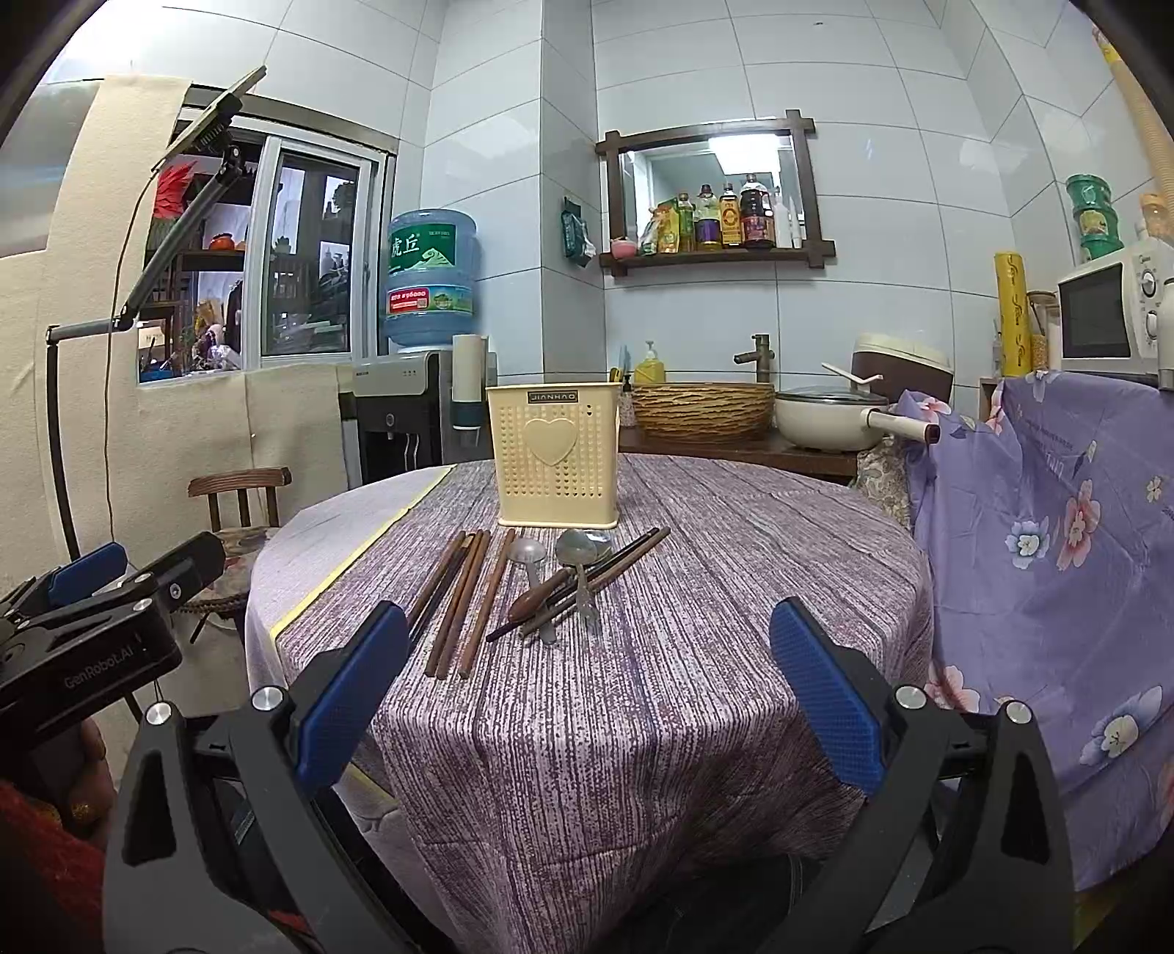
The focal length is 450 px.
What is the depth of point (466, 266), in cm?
113.2
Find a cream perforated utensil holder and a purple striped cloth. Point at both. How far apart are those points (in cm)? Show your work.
Cream perforated utensil holder: pixel (556, 435), depth ≈ 47.1 cm
Purple striped cloth: pixel (585, 773), depth ≈ 18.2 cm
Gap in the image plane ≈ 18.6 cm
Depth gap = 47.1 - 18.2 = 28.9 cm
Straight-line distance = √(gap in the image plane² + depth gap²) = √(18.6² + 28.9²) = 34.4 cm
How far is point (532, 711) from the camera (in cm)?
20.6
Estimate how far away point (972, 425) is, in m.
0.710
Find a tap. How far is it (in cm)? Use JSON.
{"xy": [760, 356], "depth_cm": 122.8}
